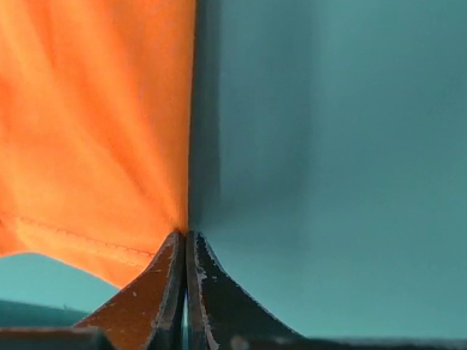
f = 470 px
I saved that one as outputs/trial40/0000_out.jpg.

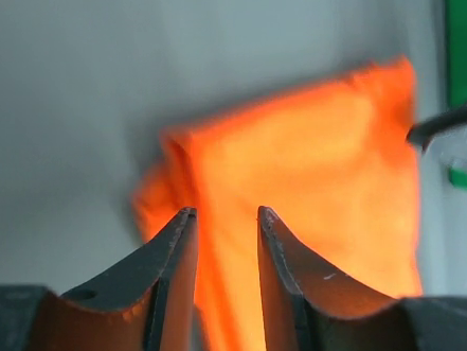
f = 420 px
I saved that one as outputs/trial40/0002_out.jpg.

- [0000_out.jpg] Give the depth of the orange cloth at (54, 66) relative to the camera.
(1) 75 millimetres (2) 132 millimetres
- 2
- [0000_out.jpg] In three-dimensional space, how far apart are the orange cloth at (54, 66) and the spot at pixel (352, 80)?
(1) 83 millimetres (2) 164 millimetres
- 1
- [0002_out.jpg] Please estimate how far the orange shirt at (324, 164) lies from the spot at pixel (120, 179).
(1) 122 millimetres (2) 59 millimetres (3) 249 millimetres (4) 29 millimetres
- 1
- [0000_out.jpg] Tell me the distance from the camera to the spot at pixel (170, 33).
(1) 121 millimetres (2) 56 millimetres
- 1
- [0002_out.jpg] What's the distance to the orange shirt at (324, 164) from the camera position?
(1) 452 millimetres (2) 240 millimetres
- 2
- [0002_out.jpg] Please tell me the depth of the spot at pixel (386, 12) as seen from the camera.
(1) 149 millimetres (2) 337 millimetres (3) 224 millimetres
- 2
